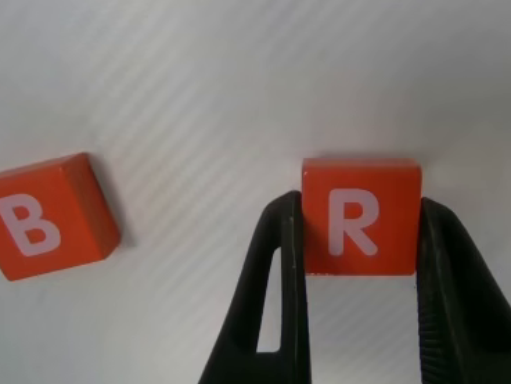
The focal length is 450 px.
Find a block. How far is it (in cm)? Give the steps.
Position in the image: (38, 208)
Edge pixels: (28, 165), (53, 270)
Size in pixels = √((53 − 28)² + (270 − 165)²) = 108 px
Actual size ≈ 3.0 cm
Depth = focal length × actual size ÷ size in pixels = 450 × 3.0 ÷ 108 = 12.5 cm
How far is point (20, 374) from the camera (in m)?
0.156
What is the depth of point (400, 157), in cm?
13.6
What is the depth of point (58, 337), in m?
0.151
